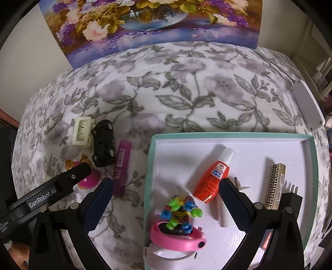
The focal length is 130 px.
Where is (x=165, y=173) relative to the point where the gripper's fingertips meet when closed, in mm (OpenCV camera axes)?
(-2, 3, 34)

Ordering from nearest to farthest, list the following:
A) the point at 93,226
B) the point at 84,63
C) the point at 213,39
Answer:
the point at 93,226, the point at 213,39, the point at 84,63

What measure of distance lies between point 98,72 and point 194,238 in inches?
14.86

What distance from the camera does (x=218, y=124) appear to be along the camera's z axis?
0.172 m

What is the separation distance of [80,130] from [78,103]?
84 millimetres

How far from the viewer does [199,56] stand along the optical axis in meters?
0.222

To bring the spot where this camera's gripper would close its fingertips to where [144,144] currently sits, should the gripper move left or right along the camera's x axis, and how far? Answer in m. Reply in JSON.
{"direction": "left", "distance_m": 0.032}

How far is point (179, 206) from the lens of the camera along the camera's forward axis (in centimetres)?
11.5

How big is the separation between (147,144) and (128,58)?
22.9cm

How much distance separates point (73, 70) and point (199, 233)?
539 millimetres

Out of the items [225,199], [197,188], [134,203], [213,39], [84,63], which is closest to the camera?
[225,199]

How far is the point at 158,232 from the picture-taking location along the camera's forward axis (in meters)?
0.105

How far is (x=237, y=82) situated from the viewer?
0.621ft

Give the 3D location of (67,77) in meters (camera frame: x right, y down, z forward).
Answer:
(-0.339, -0.225, 0.299)

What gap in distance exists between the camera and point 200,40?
0.790 ft

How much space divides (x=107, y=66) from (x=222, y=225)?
39.1cm

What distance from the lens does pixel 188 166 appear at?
0.528 feet

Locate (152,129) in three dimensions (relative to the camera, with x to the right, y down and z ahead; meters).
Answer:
(-0.019, -0.020, 0.185)

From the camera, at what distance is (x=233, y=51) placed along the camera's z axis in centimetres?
21.9

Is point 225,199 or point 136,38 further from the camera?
point 136,38

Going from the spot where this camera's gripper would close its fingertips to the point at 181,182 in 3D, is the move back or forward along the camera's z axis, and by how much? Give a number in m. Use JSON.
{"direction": "forward", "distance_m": 0.027}

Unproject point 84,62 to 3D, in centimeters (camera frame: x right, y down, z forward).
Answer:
(-26.2, -25.8, 29.1)

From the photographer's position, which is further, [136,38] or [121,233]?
[136,38]

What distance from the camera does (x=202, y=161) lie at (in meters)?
0.160

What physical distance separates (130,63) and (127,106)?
0.127 meters

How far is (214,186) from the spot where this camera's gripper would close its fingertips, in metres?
0.055

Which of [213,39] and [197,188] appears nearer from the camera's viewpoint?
[197,188]
